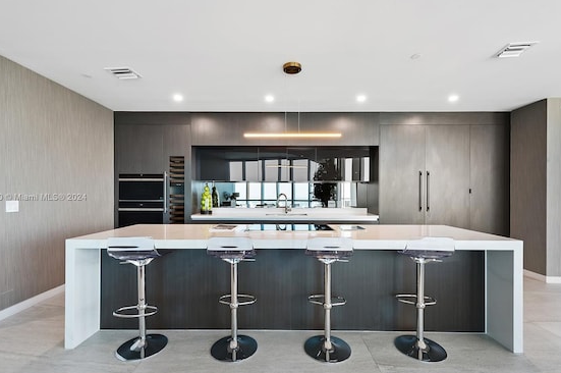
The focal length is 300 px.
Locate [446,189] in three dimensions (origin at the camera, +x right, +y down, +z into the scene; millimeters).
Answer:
(2621, 46, 4714)

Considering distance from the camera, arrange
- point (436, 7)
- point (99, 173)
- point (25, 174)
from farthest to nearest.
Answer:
point (99, 173), point (25, 174), point (436, 7)

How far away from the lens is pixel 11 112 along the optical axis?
3.07 metres

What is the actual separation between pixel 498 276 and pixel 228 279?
7.42 ft

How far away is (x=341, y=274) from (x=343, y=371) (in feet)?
2.58

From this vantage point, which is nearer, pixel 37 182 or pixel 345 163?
pixel 37 182

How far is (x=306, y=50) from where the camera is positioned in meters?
2.75

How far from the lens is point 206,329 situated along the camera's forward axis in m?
2.63

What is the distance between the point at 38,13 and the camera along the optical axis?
7.31 feet

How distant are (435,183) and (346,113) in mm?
1787

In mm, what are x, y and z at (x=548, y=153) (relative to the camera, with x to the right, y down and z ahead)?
(3680, -449, 4114)

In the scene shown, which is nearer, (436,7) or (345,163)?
(436,7)

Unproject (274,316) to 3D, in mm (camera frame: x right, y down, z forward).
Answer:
(-54, 1159, 2623)

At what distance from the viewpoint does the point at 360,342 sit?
2402mm

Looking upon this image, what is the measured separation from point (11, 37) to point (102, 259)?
2.02m

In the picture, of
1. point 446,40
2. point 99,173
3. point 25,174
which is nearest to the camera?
point 446,40

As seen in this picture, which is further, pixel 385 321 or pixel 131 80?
pixel 131 80

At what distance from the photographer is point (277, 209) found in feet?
16.9

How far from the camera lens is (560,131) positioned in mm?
4105

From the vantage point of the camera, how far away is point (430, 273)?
102 inches

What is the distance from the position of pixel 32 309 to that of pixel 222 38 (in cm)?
339

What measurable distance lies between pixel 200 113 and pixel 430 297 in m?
4.04

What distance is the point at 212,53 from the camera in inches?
111
